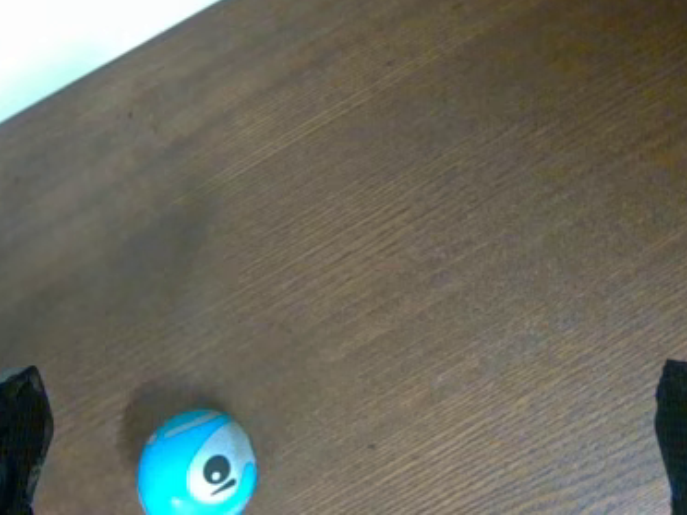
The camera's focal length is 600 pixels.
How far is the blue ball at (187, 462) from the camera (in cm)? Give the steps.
Physical size ≈ 5.6 cm
Endpoints: (141, 462), (255, 462)
Size in pixels = 255 - 141 = 114 px
Distance from the camera = focal length * physical size / size in pixels = 600 * 5.6 / 114 = 29.5 cm
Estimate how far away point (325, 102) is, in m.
0.419
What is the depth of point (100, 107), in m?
0.452
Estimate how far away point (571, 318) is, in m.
0.333
